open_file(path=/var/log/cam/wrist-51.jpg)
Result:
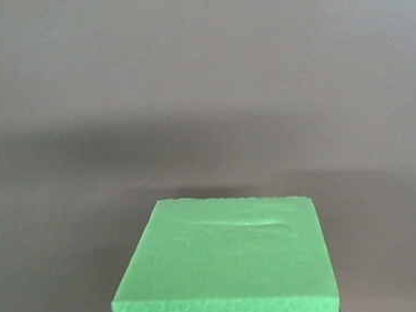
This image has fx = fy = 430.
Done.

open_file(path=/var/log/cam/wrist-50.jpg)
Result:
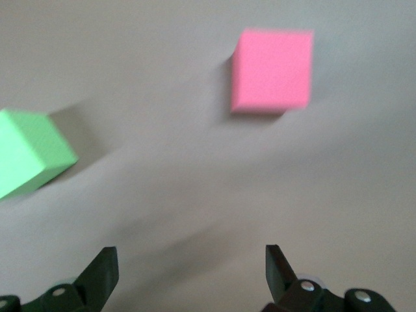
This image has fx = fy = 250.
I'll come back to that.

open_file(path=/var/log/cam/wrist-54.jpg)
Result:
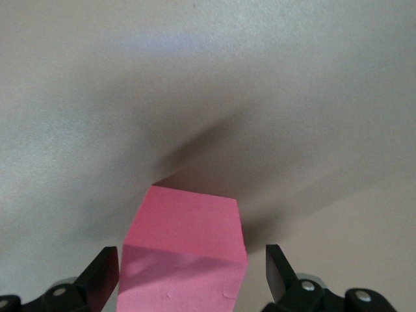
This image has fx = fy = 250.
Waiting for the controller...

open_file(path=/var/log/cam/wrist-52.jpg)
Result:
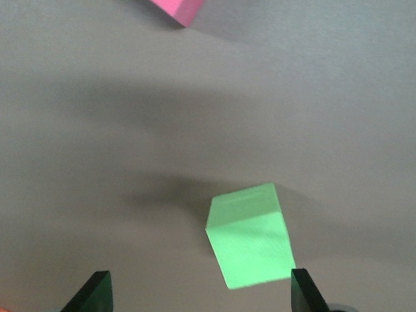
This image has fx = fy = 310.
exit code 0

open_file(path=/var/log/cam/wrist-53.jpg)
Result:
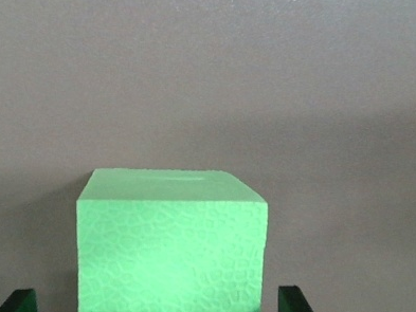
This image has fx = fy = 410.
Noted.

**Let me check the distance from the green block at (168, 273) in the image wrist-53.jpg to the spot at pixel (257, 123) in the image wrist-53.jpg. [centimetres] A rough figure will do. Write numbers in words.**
Nine centimetres

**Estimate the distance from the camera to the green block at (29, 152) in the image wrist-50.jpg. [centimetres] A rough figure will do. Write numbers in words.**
Twenty-two centimetres

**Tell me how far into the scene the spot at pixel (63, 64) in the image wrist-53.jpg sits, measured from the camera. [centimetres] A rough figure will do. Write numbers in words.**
Seventeen centimetres

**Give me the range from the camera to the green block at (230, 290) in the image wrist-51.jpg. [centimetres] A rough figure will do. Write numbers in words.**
Eleven centimetres

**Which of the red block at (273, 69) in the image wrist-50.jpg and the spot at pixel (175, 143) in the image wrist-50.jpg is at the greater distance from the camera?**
The spot at pixel (175, 143) in the image wrist-50.jpg

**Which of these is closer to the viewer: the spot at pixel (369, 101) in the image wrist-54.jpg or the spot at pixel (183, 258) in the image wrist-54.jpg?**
The spot at pixel (183, 258) in the image wrist-54.jpg

